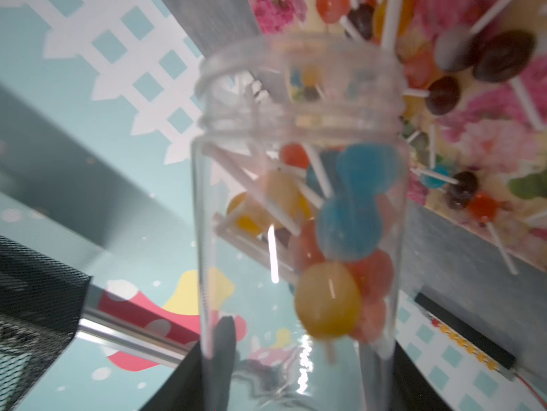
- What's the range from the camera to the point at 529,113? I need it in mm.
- 79 millimeters
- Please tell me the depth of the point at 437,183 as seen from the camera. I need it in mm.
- 141 millimeters
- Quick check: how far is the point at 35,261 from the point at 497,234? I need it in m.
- 0.497 meters
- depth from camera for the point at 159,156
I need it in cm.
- 40.9 centimeters
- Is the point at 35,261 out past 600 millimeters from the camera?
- no
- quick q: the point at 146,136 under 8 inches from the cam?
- no
